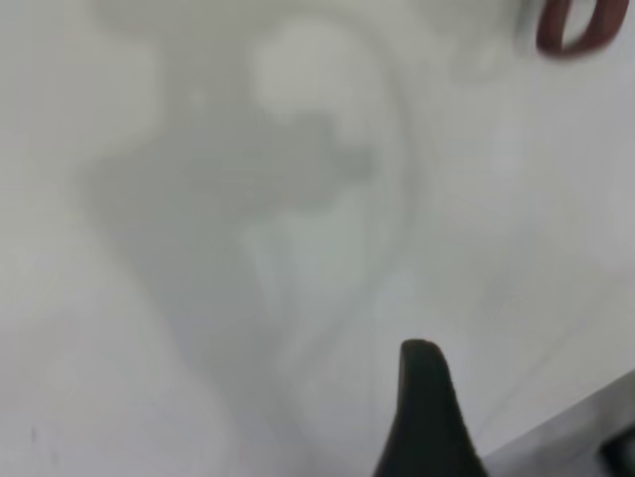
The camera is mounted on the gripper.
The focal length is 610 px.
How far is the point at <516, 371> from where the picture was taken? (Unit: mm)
~444 millimeters
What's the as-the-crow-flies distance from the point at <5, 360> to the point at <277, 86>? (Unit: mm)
~246 millimeters
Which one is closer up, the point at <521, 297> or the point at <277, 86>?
The point at <277, 86>
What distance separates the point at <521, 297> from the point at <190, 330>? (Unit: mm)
~228 millimeters
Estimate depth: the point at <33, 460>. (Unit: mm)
~420 millimeters
